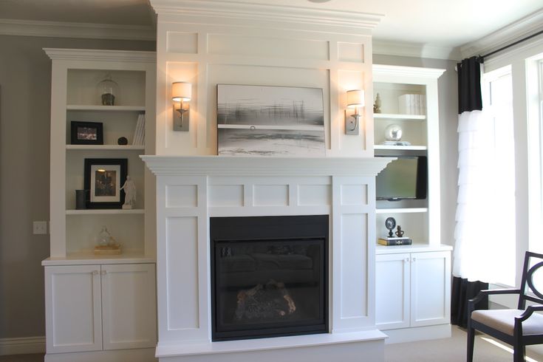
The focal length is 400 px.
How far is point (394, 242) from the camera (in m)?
3.79
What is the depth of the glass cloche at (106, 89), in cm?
345.9
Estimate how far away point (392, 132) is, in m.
3.87
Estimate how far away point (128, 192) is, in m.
3.39
